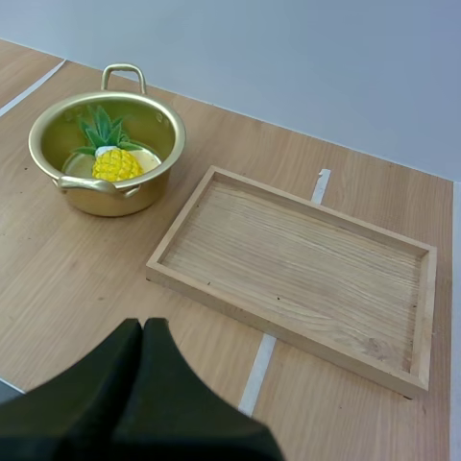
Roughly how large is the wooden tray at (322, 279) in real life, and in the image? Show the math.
True size ~ 26.0 cm
Edges: (178, 214), (431, 326)
Size in the image = sqrt((431 - 178)**2 + (326 - 214)**2) = 277 px
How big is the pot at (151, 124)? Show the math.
True size ~ 15.9 cm
Edges: (71, 97), (156, 199)
Size in the image = sqrt((156 - 71)**2 + (199 - 97)**2) = 133 px
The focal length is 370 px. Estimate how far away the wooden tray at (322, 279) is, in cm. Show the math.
Depth = focal length * true size / size in the image = 370 * 26.0 / 277 = 34.7 cm
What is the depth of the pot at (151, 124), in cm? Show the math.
Depth = focal length * true size / size in the image = 370 * 15.9 / 133 = 44.2 cm
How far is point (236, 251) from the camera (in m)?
0.391
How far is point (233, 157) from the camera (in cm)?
49.3
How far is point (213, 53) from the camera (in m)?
0.502
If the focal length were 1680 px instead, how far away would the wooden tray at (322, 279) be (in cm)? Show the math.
Depth = focal length * true size / size in the image = 1680 * 26.0 / 277 = 157.7 cm
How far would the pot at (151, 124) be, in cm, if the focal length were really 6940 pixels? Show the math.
Depth = focal length * true size / size in the image = 6940 * 15.9 / 133 = 829.7 cm
